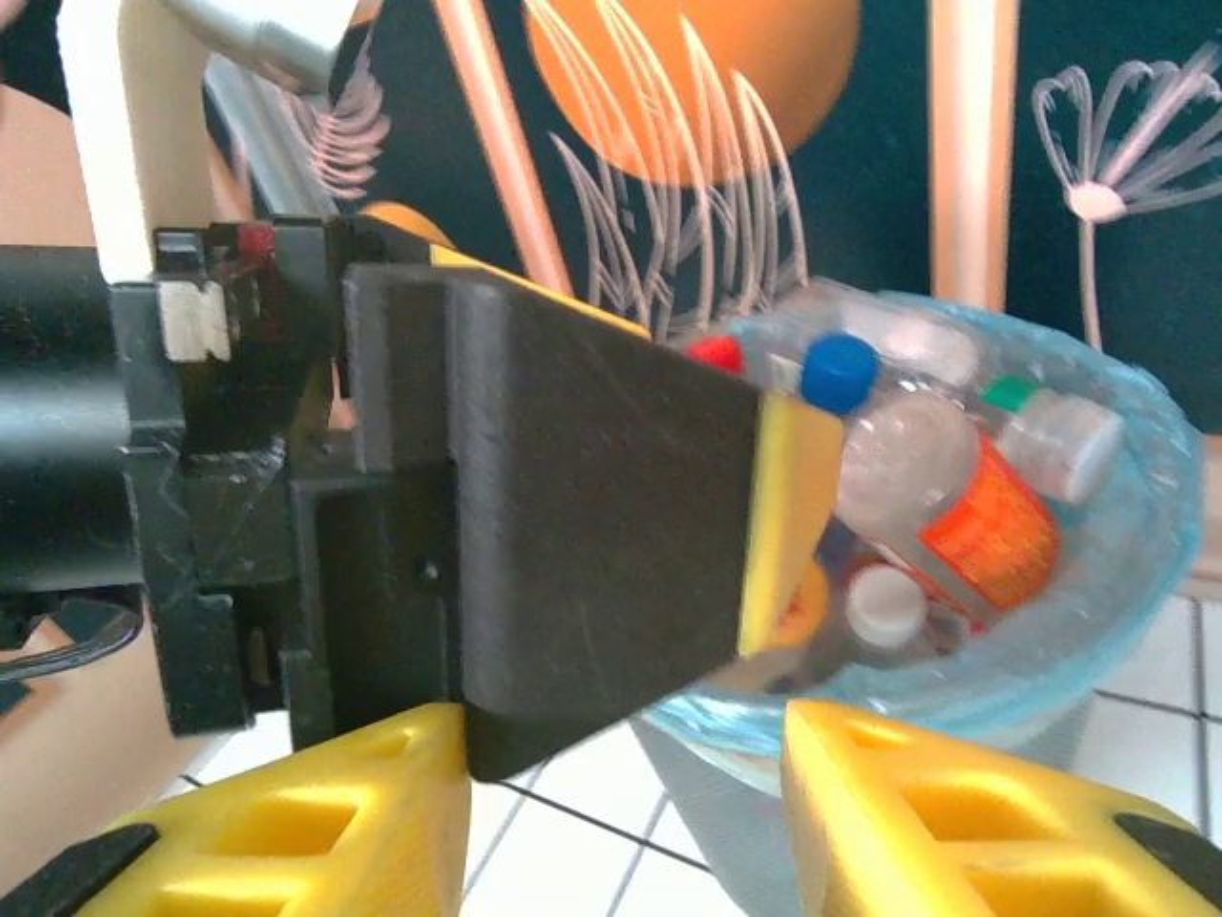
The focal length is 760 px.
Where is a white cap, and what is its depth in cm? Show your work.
Position in the image: (884, 602)
Edge pixels: (849, 587), (919, 633)
Span in pixels = √((919 − 849)² + (633 − 587)²) = 84 px
Real span ≈ 3.4 cm
Depth = focal length × real span / span in pixels = 760 × 3.4 / 84 = 30.8 cm
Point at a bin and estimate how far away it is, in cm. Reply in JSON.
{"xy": [1127, 554], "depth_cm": 24.0}
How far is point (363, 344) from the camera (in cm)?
7.4
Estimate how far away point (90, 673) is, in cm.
64.2
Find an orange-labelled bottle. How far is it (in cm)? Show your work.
Position in the image: (965, 512)
Edge pixels: (898, 554), (999, 453)
Span in pixels = √((999 − 898)² + (554 − 453)²) = 143 px
Real span ≈ 5.3 cm
Depth = focal length × real span / span in pixels = 760 × 5.3 / 143 = 28.2 cm
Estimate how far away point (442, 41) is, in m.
0.581
